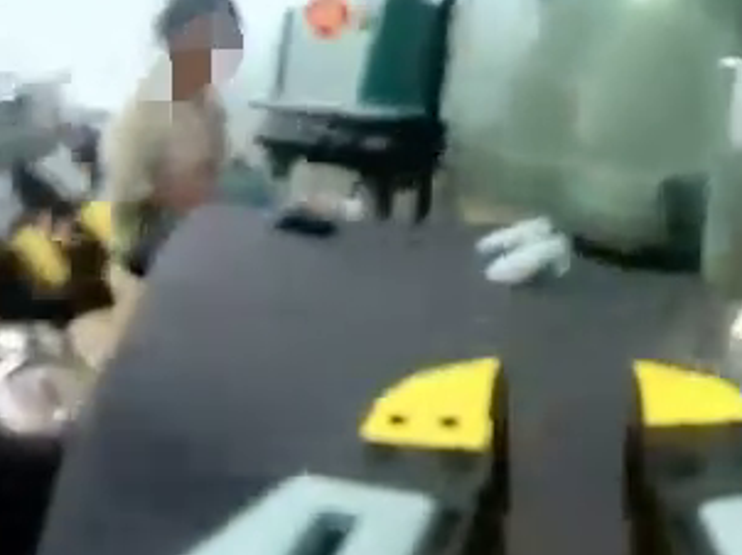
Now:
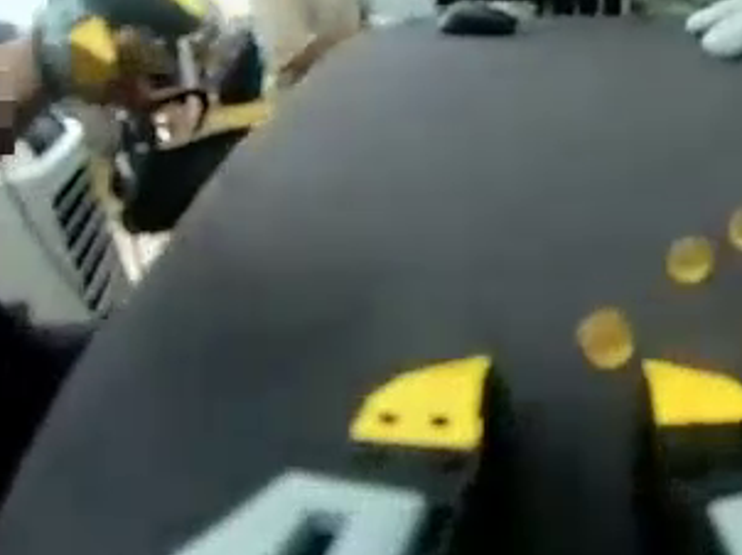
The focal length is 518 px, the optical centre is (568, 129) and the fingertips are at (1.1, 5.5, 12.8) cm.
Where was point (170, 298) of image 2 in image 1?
[104, 422]
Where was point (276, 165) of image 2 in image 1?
[163, 331]
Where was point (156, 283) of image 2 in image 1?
[90, 408]
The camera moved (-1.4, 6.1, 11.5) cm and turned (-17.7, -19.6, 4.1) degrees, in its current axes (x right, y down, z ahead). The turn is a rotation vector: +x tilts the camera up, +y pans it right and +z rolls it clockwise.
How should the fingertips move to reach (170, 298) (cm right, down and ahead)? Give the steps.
Match in image 1: (104, 422)
Lens distortion: too large to triangulate
Estimated depth ~ 14.1 cm
Right of the camera ~ -14.7 cm
Down from the camera ~ 6.3 cm
Offset = (right, down, depth) - fingertips = (-14.7, 6.3, 14.1) - (1.1, 5.5, 12.8) = (-15.8, 0.8, 1.3) cm
Would closing now pinch that exact spot? no
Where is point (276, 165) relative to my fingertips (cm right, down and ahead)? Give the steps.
Match in image 1: (163, 331)
Lens distortion: too large to triangulate
Estimated depth ~ 25.7 cm
Right of the camera ~ -16.4 cm
Down from the camera ~ 2.1 cm
Offset = (right, down, depth) - fingertips = (-16.4, 2.1, 25.7) - (1.1, 5.5, 12.8) = (-17.5, -3.4, 12.9) cm
Would closing now pinch that exact spot? no
